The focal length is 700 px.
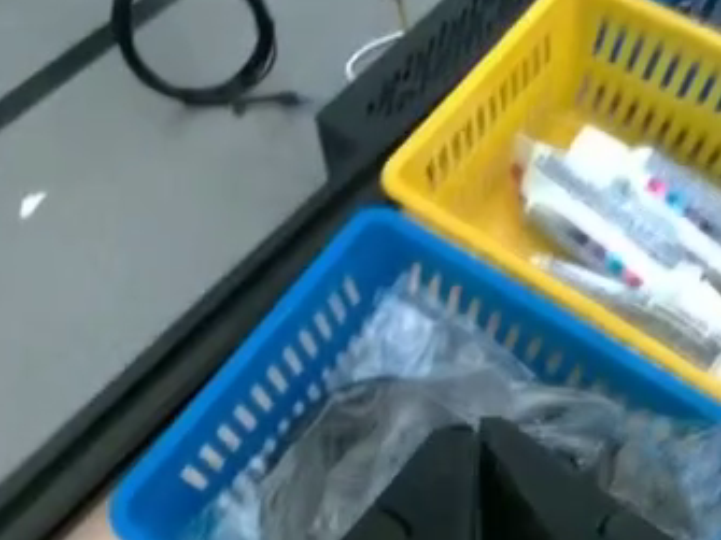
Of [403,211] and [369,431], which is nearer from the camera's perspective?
[369,431]

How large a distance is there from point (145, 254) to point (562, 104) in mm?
1214

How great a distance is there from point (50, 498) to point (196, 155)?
133.2cm

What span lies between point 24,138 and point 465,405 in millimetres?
1594

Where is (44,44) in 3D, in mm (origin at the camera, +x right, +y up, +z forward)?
(-731, 521, 1702)

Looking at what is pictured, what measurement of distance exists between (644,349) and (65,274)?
1.366 metres

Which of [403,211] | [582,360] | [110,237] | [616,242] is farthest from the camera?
[110,237]

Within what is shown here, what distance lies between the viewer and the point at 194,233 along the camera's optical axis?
1.405 m

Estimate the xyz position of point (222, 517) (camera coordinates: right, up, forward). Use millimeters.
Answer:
(-38, -68, 189)

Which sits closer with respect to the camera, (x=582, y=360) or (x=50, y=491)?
(x=582, y=360)

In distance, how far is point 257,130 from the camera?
4.968ft

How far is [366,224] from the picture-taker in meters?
0.210

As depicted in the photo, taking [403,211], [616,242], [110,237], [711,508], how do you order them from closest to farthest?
[711,508]
[403,211]
[616,242]
[110,237]

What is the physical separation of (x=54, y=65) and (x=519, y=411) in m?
1.731

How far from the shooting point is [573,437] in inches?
7.11

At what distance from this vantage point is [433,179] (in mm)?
239

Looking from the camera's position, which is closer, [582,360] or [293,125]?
[582,360]

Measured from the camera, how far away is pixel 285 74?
5.164 feet

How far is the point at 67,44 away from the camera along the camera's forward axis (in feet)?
5.564

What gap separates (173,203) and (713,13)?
1256 mm

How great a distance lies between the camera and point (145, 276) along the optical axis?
53.89 inches

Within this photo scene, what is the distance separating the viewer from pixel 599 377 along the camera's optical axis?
19.4cm

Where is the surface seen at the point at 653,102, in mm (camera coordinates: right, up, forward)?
(111, 63, 262)
